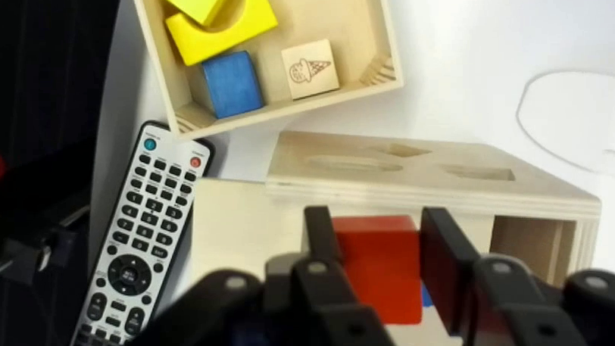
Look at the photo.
How far is the spot at x=504, y=172 from where the picture was taken? Give it in inches.
Answer: 11.2 in.
Estimate the distance between the camera and the spot at x=551, y=63. Give it in inches.
Answer: 14.2 in.
Report the depth value at the red block seen at x=379, y=285. Give it in inches.
Answer: 6.5 in.
Work out how far the blue cube seen at x=232, y=84 is from the camera's viewpoint. Give it in inches.
Answer: 13.7 in.
Please determine how far apart the red block seen at x=379, y=285 and the blue cube seen at x=232, y=84 are. Give it in inches.
Answer: 8.5 in.
Estimate the distance that separates the spot at x=424, y=241 and the spot at x=551, y=63. Give it in inches.
Answer: 9.7 in.
what's the real distance the ice-cream cone seen at x=313, y=67 to the spot at x=432, y=164
Give it in inches.
Answer: 3.7 in.
If you stretched a string from the spot at x=463, y=218 straight to the spot at x=504, y=172, how long would it be? Give it in inches.
Answer: 2.3 in.
